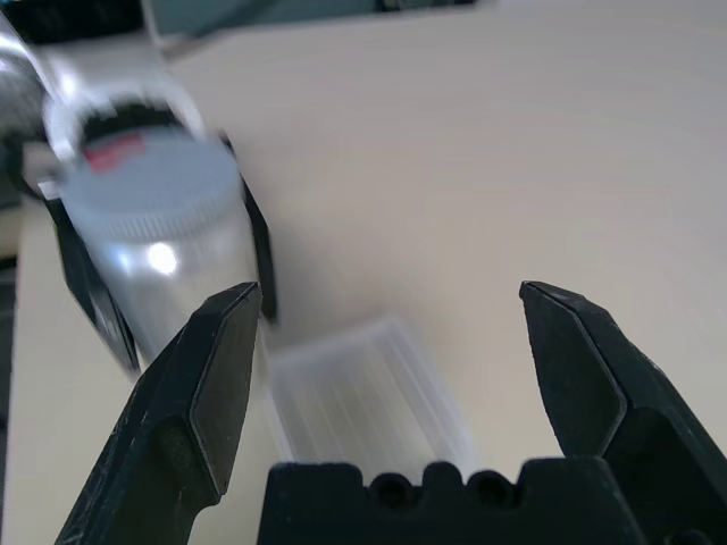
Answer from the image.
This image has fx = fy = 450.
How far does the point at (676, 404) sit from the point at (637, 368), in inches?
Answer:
~0.4 inches
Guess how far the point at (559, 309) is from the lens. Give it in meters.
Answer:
About 0.102 meters.
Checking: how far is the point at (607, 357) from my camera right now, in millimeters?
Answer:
It's roughly 85 millimeters from the lens.
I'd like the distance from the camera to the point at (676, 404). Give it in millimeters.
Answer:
The point at (676, 404) sits about 74 millimeters away.
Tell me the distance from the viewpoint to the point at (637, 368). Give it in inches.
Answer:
Close to 3.2 inches.
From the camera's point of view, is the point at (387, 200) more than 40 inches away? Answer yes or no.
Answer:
No.
